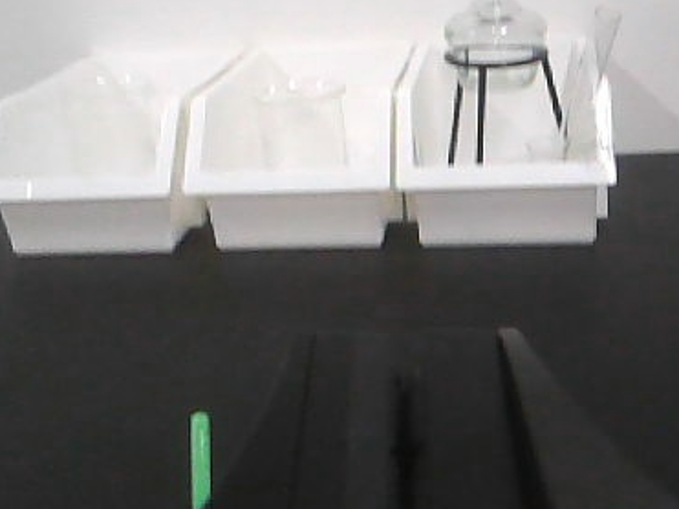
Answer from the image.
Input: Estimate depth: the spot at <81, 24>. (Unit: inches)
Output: 34.0 in
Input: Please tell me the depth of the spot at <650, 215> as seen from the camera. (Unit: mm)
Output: 682 mm
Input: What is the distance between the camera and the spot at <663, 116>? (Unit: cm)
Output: 81.2 cm
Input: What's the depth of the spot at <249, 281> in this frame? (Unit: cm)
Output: 64.1 cm
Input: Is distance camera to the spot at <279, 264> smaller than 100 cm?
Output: yes
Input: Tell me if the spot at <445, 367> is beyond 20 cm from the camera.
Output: no
